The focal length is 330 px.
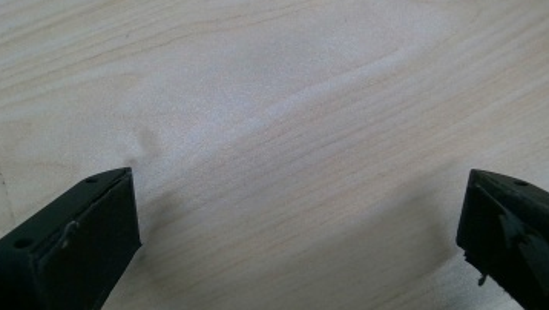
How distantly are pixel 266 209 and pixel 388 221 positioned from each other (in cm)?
3.8

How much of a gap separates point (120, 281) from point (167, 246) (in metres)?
0.018

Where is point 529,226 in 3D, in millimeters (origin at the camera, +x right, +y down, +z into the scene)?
(52, 15, 68)

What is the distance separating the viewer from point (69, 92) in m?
0.112

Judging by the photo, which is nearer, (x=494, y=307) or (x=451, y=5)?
(x=494, y=307)

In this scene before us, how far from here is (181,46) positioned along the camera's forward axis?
115 millimetres

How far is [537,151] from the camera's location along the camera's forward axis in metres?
0.108

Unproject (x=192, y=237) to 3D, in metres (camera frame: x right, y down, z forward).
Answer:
(-0.025, 0.025, 0.102)

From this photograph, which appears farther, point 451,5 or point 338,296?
point 451,5

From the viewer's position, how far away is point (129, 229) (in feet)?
0.275

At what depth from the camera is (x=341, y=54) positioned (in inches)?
4.52

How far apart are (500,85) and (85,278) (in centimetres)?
13.3

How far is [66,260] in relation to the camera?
6.2 centimetres

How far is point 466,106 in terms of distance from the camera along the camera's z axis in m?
0.111

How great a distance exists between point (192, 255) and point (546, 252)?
87mm

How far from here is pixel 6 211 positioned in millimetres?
103

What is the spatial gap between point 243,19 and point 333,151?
0.184 ft

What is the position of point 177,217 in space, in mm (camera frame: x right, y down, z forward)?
(-31, 19, 103)

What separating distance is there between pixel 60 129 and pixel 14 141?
16 millimetres

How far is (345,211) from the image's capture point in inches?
4.08
